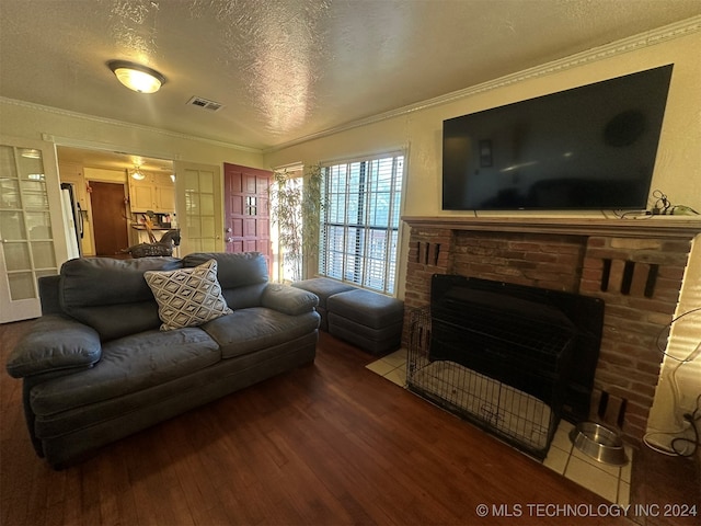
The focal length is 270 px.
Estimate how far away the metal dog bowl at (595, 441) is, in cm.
164.3
